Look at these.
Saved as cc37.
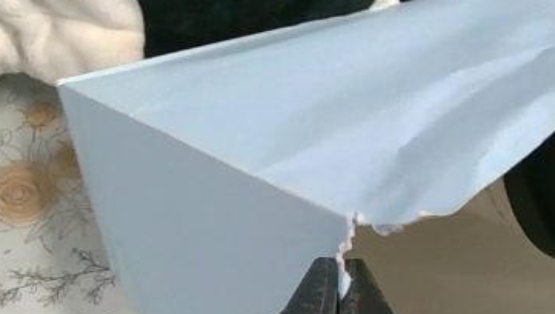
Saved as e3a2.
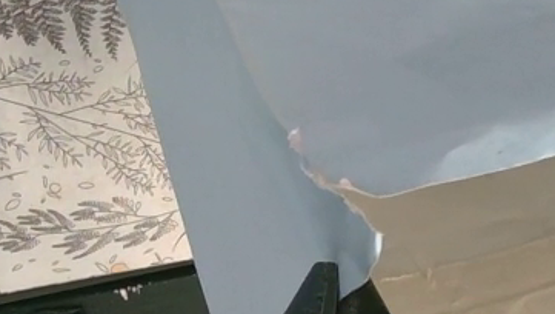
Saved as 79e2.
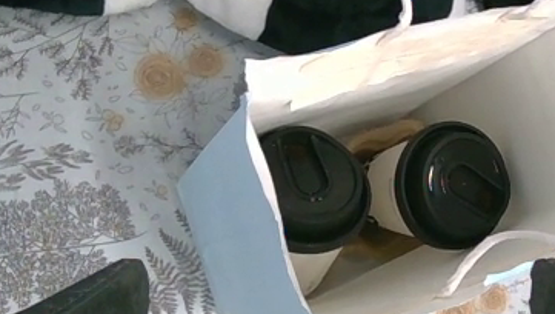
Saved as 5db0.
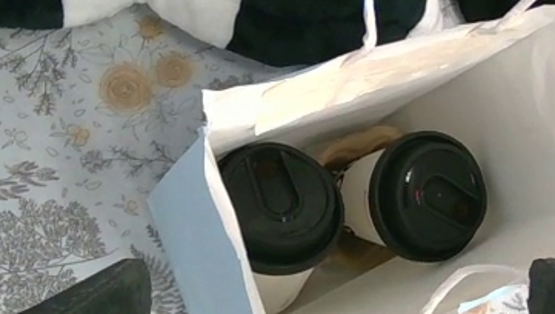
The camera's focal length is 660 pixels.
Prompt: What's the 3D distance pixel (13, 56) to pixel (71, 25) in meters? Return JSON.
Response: {"estimate_m": 0.068}

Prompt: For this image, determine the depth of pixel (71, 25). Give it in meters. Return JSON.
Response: {"estimate_m": 0.489}

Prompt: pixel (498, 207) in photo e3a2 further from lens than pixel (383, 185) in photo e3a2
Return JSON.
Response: {"estimate": true}

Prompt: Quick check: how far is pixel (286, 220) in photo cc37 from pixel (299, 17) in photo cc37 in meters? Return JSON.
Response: {"estimate_m": 0.255}

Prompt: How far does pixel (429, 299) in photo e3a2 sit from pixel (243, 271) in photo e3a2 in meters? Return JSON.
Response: {"estimate_m": 0.098}

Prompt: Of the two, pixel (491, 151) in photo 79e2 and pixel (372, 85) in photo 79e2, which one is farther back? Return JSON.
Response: {"estimate": "pixel (491, 151) in photo 79e2"}

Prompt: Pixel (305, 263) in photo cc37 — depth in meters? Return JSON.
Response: {"estimate_m": 0.160}

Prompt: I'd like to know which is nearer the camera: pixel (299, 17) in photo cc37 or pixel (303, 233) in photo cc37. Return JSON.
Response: {"estimate": "pixel (303, 233) in photo cc37"}

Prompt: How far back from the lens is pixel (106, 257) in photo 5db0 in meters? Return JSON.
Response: {"estimate_m": 0.514}

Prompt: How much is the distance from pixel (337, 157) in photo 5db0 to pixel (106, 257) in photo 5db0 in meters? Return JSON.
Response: {"estimate_m": 0.191}

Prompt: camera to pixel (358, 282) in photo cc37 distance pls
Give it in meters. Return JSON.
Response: {"estimate_m": 0.123}

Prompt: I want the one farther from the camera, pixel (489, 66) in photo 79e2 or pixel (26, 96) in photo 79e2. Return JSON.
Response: {"estimate": "pixel (26, 96) in photo 79e2"}

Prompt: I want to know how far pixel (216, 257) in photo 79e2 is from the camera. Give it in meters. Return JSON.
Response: {"estimate_m": 0.451}

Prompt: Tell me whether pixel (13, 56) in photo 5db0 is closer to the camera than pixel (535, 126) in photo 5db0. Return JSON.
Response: {"estimate": false}

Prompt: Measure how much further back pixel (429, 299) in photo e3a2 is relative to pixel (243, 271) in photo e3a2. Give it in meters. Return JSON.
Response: {"estimate_m": 0.070}

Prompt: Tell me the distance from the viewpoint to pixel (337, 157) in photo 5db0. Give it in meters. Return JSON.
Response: {"estimate_m": 0.521}

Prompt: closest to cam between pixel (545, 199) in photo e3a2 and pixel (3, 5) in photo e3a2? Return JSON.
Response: {"estimate": "pixel (545, 199) in photo e3a2"}

